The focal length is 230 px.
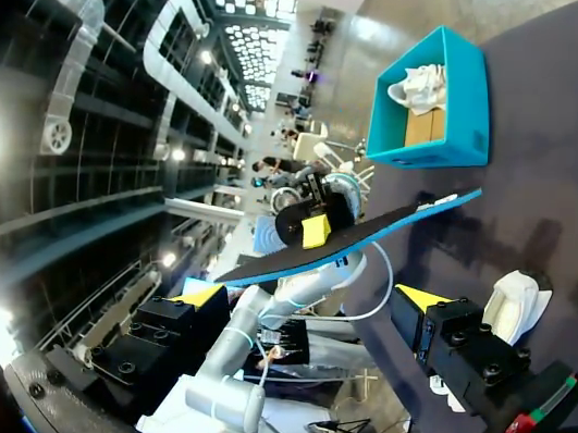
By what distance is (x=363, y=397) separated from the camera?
172.1 cm

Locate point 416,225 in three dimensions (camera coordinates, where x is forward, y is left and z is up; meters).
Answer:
(0.575, -0.357, -0.030)

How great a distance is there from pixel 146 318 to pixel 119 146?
17.812 ft

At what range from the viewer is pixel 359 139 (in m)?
3.243

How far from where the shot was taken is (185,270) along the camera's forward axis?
6.427 meters

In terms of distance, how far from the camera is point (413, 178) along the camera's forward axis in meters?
0.617

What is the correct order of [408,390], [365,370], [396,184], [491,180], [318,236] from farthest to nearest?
1. [365,370]
2. [396,184]
3. [408,390]
4. [491,180]
5. [318,236]

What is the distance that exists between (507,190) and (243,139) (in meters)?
8.097

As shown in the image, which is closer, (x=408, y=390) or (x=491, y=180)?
(x=491, y=180)

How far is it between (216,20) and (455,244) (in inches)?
342.33

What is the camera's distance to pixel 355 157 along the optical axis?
335.5 cm

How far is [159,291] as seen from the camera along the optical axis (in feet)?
18.781

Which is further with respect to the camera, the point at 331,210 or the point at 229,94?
the point at 229,94

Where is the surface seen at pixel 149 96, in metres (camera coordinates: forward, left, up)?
(4.166, 3.407, 2.766)

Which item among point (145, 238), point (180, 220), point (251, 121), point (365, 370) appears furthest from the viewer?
point (251, 121)

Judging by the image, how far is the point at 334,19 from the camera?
4910 mm

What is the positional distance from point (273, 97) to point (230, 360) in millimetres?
7772

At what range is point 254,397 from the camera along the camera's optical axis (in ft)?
1.200

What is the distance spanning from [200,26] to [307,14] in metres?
3.347

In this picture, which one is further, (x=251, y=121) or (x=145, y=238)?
(x=251, y=121)

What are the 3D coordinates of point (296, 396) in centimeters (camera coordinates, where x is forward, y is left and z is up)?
(231.4, -2.9, -235.7)

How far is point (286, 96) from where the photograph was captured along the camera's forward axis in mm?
6887

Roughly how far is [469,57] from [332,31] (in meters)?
7.524
